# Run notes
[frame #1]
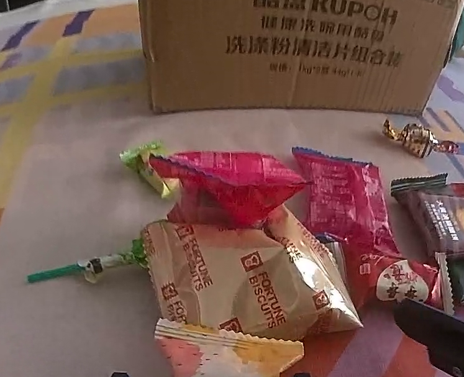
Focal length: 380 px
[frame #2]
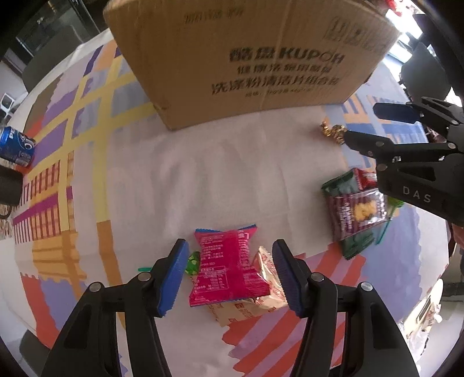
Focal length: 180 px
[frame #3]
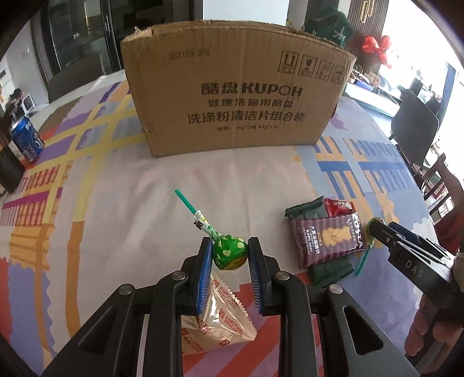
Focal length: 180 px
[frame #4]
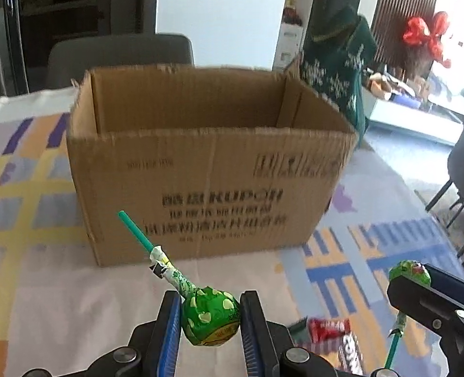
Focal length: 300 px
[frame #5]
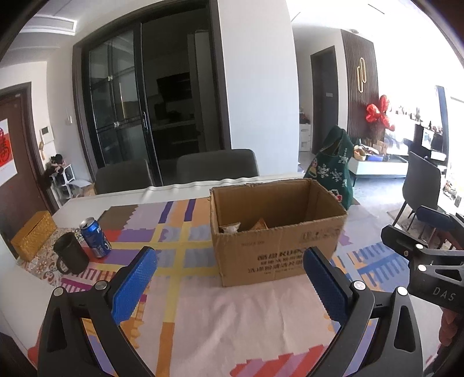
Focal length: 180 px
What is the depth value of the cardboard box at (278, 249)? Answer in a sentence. The range from the camera to the cardboard box at (278, 249) is 27.1 cm.
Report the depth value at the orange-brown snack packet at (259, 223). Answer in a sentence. The camera sees the orange-brown snack packet at (259, 223) at a depth of 38.6 cm.
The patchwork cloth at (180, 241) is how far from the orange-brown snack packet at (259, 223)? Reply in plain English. Straight-line distance, the orange-brown snack packet at (259, 223) to the patchwork cloth at (180, 241): 21.8 cm.
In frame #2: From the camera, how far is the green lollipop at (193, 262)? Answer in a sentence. The green lollipop at (193, 262) has a depth from the camera of 13.9 cm.
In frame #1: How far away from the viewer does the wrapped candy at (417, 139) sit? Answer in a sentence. The wrapped candy at (417, 139) has a depth from the camera of 25.3 cm.
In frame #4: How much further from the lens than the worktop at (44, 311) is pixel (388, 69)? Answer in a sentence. Measured from the camera, pixel (388, 69) sits behind the worktop at (44, 311) by 203.1 cm.
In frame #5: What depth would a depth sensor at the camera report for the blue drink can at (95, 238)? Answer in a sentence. The distance between the lens and the blue drink can at (95, 238) is 36.2 cm.
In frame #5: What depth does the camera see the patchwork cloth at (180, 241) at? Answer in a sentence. The camera is separated from the patchwork cloth at (180, 241) by 45.3 cm.
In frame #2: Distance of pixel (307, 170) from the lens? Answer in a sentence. Pixel (307, 170) appears at a camera distance of 17.2 cm.
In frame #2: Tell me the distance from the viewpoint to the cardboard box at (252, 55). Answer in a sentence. In camera coordinates, the cardboard box at (252, 55) has a depth of 9.6 cm.
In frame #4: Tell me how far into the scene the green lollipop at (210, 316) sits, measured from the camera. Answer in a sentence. By my estimate, the green lollipop at (210, 316) is 10.0 cm from the camera.
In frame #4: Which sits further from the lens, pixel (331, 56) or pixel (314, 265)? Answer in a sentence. Of pixel (314, 265) and pixel (331, 56), the one sitting further away is pixel (331, 56).
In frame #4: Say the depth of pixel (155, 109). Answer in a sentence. The photo places pixel (155, 109) at a depth of 32.1 cm.
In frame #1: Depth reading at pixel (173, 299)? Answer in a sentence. Pixel (173, 299) lies at roughly 13.8 cm from the camera.
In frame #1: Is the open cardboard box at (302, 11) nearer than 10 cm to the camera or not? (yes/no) no
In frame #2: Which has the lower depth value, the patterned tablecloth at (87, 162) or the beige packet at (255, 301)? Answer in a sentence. Measured from the camera, the closer of the patterned tablecloth at (87, 162) and the beige packet at (255, 301) is the beige packet.
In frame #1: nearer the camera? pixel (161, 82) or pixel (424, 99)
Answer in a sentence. Comparing pixel (161, 82) with pixel (424, 99), the nearer to the camera is pixel (161, 82).
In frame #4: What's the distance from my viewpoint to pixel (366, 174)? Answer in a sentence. Pixel (366, 174) appears at a camera distance of 47.6 cm.
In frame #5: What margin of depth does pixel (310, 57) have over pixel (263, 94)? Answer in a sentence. The front-to-back separation from pixel (263, 94) back to pixel (310, 57) is 113.4 cm.
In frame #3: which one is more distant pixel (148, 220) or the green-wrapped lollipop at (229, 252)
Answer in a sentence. Of the pair pixel (148, 220) and the green-wrapped lollipop at (229, 252), the one farther out is pixel (148, 220).
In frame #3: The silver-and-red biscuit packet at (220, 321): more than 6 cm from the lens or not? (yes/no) yes
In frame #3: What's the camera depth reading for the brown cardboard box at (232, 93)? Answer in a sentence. The brown cardboard box at (232, 93) has a depth from the camera of 14.8 cm.
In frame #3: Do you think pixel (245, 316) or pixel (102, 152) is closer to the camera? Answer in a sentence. Between pixel (245, 316) and pixel (102, 152), the one closer to the camera is pixel (245, 316).
